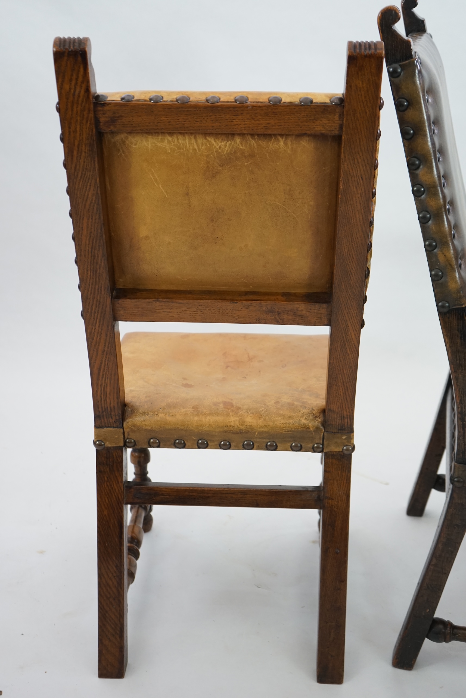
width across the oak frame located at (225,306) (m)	0.43
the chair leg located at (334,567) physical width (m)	0.04
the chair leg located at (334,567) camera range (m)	1.89
